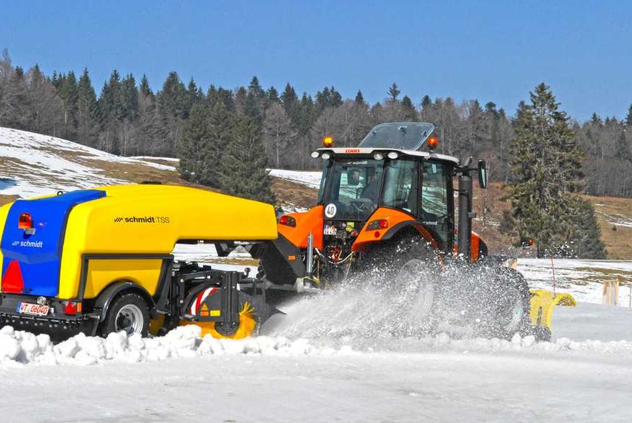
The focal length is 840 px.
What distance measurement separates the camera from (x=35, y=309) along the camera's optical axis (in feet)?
24.7

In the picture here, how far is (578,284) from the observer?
31.3 meters

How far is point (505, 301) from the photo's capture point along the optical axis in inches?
437

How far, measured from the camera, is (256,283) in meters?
9.22

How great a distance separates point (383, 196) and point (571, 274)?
87.4ft

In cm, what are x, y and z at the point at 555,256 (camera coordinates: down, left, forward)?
(269, -1421, 5033)

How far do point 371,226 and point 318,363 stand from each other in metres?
2.69

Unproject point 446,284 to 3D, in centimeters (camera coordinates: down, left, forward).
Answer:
(90, -160, 1035)

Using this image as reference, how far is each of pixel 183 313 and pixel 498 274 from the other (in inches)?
182

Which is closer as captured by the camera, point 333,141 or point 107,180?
point 333,141

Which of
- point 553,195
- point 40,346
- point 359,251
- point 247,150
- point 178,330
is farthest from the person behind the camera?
point 247,150

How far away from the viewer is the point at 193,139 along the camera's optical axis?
258 feet

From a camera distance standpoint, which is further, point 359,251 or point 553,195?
point 553,195

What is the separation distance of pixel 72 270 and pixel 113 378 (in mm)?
1607

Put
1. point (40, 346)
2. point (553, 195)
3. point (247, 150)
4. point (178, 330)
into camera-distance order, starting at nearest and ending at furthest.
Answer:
point (40, 346), point (178, 330), point (553, 195), point (247, 150)

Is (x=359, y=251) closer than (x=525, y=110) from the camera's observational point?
Yes

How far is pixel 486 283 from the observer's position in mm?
10938

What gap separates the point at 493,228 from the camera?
238 ft

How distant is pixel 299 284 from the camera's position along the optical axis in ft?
30.7

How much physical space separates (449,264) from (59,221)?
513 centimetres

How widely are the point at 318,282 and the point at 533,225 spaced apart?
42.7m

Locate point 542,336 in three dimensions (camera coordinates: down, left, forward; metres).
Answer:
(1.60, -2.88, 10.81)

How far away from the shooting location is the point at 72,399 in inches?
208
